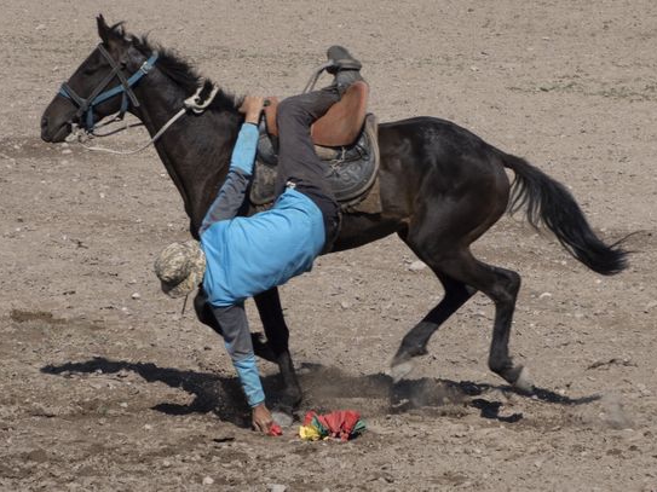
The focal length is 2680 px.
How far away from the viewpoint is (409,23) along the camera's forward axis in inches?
1523

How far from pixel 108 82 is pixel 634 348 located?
4.37 metres

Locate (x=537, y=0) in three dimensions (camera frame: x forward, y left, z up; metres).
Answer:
(40.20, -3.14, 3.68)

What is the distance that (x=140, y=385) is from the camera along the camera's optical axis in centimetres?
1712

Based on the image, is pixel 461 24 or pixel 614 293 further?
pixel 461 24

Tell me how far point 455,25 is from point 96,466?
80.8 ft

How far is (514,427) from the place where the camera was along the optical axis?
15.7m

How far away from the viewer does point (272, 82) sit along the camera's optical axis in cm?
3328

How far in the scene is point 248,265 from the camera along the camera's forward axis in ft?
47.4

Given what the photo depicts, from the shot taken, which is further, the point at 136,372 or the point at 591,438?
the point at 136,372

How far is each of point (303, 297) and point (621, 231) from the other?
4292 mm

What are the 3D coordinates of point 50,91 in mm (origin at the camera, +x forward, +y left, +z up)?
(32704, 3394, 1889)

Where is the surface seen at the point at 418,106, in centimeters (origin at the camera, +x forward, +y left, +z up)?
(3116, -104, 162)

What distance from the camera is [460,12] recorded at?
39.4 meters

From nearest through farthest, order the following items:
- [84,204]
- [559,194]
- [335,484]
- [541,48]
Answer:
[335,484] → [559,194] → [84,204] → [541,48]

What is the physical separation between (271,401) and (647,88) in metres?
16.7

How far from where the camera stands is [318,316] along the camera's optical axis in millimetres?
19781

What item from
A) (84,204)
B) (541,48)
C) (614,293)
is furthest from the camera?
(541,48)

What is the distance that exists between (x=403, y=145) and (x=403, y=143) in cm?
2

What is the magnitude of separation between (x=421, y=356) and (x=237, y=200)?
2.19 meters

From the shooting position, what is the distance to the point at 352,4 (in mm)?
40346

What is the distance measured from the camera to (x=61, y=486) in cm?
1371

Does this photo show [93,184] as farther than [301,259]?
Yes
